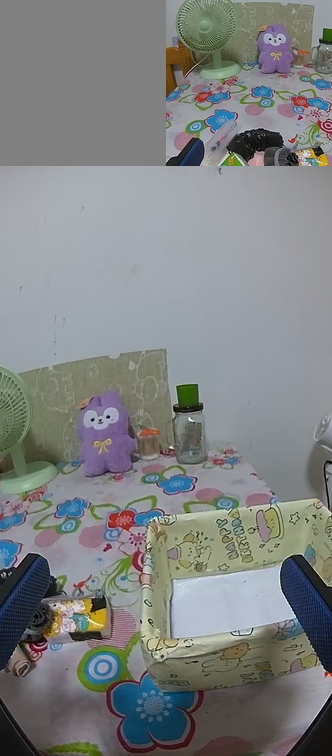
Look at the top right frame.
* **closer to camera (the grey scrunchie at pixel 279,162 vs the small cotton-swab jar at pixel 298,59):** grey scrunchie
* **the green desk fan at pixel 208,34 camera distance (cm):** 47.6
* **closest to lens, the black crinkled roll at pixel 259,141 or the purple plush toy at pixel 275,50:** black crinkled roll
